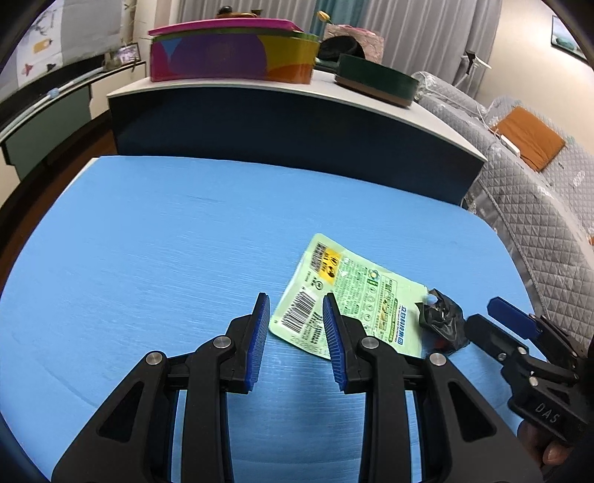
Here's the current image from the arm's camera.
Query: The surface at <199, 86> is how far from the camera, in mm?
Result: Estimated at 208 millimeters.
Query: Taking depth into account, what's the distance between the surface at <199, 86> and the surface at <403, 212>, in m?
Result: Looks like 0.294 meters.
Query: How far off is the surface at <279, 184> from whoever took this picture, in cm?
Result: About 25.0 centimeters from the camera.
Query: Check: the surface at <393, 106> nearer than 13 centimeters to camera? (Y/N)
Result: N.
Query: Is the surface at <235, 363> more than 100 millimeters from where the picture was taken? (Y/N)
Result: N.
